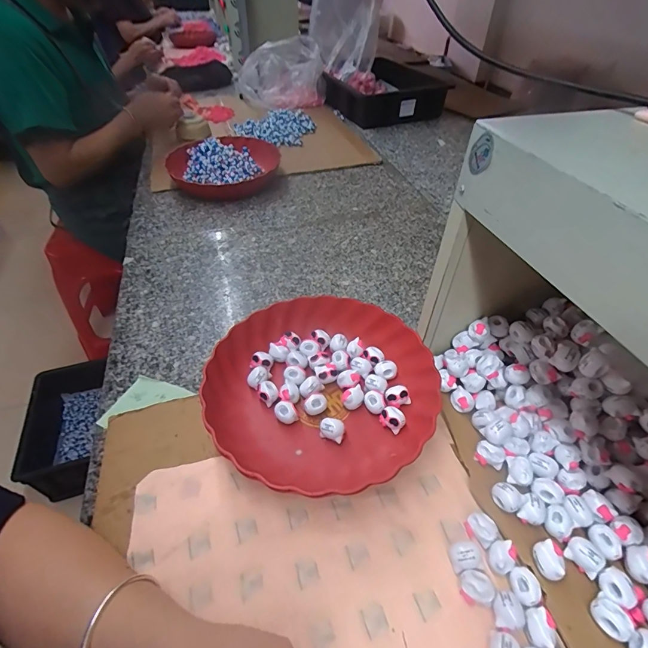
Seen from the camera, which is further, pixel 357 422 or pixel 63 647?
pixel 357 422

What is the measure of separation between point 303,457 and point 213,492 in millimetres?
91

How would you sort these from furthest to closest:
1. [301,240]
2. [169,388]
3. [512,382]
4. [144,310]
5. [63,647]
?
[301,240], [144,310], [169,388], [512,382], [63,647]

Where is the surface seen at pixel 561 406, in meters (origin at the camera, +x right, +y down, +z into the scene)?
(0.230, 0.080, 0.362)

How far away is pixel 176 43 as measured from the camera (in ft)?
5.237

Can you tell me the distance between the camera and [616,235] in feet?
0.608

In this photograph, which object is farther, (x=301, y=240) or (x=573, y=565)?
(x=301, y=240)

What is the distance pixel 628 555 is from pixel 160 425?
437 mm

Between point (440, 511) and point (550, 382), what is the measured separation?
6.48 inches

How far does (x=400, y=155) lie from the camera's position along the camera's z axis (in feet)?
2.989

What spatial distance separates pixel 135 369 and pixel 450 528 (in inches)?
15.23

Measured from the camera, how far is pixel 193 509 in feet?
1.115

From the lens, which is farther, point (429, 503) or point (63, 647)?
point (429, 503)

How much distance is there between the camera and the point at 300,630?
0.282 m

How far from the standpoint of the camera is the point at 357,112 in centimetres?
102.9

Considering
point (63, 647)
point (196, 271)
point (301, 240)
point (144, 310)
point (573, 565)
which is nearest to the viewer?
point (63, 647)

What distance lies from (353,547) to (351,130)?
1.013m

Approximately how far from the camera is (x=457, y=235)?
326mm

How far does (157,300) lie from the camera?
0.546 meters

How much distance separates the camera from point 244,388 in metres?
0.420

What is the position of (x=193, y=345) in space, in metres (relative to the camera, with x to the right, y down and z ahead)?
(-0.171, 0.029, 0.488)

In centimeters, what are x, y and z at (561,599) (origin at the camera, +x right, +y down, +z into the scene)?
(18.1, 21.1, 28.5)

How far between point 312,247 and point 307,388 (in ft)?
1.029
